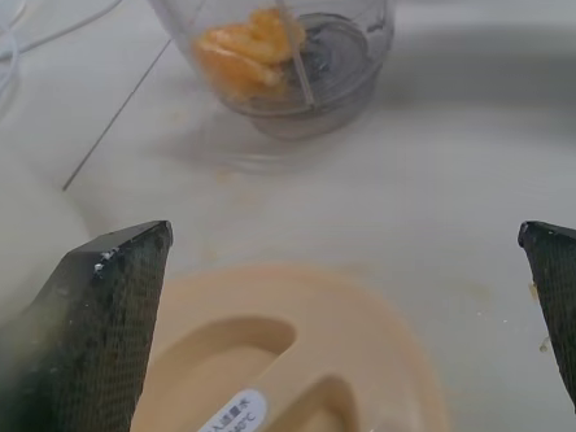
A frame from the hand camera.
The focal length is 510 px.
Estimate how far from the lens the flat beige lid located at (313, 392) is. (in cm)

15.8 cm.

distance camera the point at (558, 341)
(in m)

0.087 m.

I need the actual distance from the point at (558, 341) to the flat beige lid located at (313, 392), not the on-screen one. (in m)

0.087 m.

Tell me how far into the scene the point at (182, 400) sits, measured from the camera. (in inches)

7.0 in.

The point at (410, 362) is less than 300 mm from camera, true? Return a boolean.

True

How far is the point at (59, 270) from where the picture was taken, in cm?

7.2 cm.

